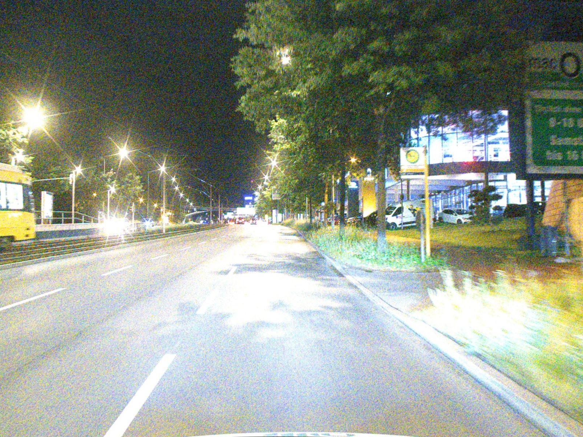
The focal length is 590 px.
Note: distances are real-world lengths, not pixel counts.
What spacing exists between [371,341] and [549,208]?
2660cm

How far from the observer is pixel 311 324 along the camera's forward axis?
8789mm

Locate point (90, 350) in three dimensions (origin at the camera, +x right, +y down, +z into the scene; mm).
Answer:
(-2344, 1463, 6808)

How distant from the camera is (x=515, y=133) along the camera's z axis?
21947 mm

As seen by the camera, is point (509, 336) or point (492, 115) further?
point (492, 115)

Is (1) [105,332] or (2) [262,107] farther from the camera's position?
(2) [262,107]

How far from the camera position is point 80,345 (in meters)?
7.05

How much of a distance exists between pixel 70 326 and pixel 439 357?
16.7ft

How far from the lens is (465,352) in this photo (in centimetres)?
649

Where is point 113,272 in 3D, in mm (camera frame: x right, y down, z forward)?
(-4941, 1433, 16191)

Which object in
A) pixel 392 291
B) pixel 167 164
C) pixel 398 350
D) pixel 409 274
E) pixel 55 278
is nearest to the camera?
pixel 398 350

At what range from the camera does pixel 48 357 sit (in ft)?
21.3

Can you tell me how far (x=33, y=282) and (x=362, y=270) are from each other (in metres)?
8.97

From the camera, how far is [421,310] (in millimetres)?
9753

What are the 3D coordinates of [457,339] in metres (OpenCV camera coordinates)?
(2.01, 1.39, 7.15)

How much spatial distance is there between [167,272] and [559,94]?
15.5 metres

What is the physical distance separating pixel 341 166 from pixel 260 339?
1019 inches

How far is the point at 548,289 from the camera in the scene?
345 inches

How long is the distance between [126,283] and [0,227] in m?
13.7

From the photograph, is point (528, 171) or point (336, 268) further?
point (528, 171)

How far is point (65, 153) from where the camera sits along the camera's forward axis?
234ft

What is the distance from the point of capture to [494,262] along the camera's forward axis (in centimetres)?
1780

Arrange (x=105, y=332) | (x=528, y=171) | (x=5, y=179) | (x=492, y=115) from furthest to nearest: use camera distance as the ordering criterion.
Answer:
1. (x=5, y=179)
2. (x=528, y=171)
3. (x=492, y=115)
4. (x=105, y=332)
